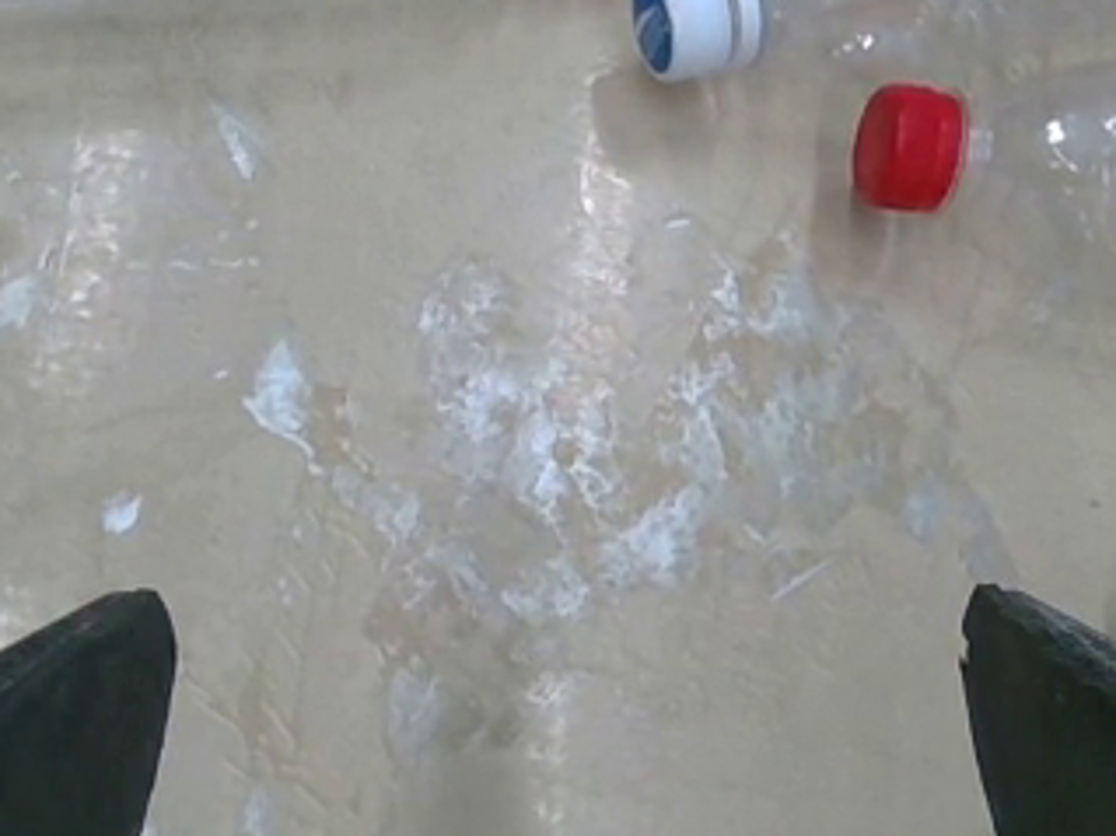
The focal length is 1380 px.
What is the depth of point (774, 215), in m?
0.376
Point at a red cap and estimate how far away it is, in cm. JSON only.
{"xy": [911, 138], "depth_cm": 34.1}
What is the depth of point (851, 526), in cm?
36.0
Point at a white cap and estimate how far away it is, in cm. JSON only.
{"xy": [701, 19], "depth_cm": 33.9}
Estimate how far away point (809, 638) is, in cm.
35.2
